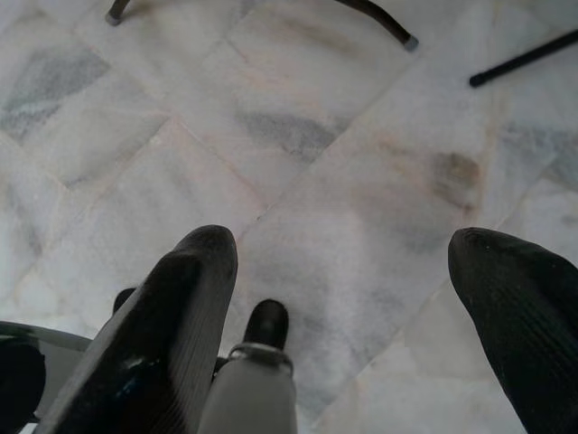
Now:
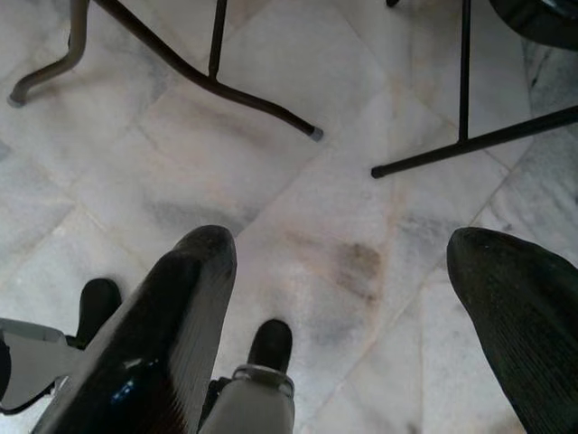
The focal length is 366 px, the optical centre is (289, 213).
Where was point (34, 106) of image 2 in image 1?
[129, 24]
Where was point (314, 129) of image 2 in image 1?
[410, 37]
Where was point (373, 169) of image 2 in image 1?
[471, 78]
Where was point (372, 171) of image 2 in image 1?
[470, 80]
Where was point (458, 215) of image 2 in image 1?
[565, 125]
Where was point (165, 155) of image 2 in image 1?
[255, 67]
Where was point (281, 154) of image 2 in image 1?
[372, 65]
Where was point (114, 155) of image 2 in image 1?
[205, 68]
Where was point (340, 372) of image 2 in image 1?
[437, 281]
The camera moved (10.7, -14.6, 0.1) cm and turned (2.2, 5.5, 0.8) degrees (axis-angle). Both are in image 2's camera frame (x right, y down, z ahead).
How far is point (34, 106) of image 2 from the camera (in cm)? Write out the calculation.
Match in image 1: (129, 24)
Lens distortion: small
Without the rotation = (129, 24) rotated by (-2.2, -5.5, -0.8) degrees = (86, 35)
Parallax in y = 35 − 106 = -71 px
Pixels from centre = 35 − 213 = -178 px
Depth = (focal length × move down − pixels from centre × move ahead) / parallax = (366 × (-14.6) − (-178) × 0.1) / (-71) = (-5343.6 − (-17.8)) / (-71) = -5325.8 / (-71) = 75.0 cm
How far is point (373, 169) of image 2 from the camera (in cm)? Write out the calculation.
Match in image 1: (471, 78)
Lens distortion: small
Without the rotation = (471, 78) rotated by (-2.2, -5.5, -0.8) degrees = (425, 97)
Parallax in y = 97 − 169 = -72 px
Pixels from centre = 97 − 213 = -116 px
Depth = (focal length × move down − pixels from centre × move ahead) / parallax = (366 × (-14.6) − (-116) × 0.1) / (-72) = (-5343.6 − (-11.6)) / (-72) = -5332 / (-72) = 74.1 cm
